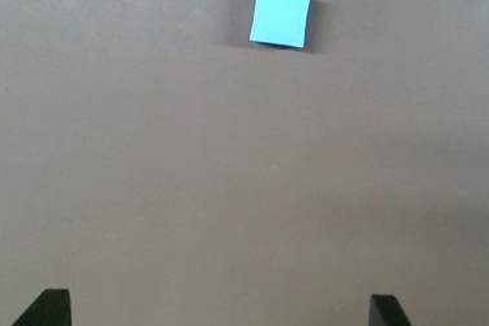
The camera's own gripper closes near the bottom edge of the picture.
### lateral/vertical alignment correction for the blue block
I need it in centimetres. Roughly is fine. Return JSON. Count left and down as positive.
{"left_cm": -4, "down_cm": -16}

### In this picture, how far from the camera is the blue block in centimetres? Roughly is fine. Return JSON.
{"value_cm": 55}

